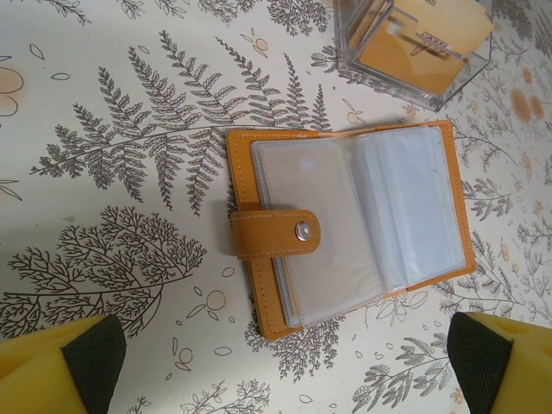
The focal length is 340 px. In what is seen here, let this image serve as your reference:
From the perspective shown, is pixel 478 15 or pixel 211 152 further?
pixel 478 15

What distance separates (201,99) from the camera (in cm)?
16.8

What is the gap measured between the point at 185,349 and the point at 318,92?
0.16 meters

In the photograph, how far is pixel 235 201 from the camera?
16.7 centimetres

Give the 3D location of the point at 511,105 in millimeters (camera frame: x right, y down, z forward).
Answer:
(244, -107, 348)

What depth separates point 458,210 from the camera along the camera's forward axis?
0.22 metres

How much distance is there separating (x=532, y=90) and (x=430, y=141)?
0.28m

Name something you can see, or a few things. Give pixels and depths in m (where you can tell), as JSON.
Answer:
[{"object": "clear plastic box", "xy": [415, 47]}, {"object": "orange card holder", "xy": [349, 228], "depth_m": 0.186}]

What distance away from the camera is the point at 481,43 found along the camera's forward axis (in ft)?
0.78

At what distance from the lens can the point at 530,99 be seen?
1.231 ft

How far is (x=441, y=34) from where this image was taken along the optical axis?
0.731ft

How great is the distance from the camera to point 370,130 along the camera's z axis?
0.695ft

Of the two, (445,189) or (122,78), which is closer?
(122,78)

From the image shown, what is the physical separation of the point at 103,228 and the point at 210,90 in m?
0.09

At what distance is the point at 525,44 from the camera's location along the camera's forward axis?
1.304 ft

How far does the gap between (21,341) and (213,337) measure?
84 mm

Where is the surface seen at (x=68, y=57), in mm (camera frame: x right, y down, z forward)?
(-89, -63, 140)
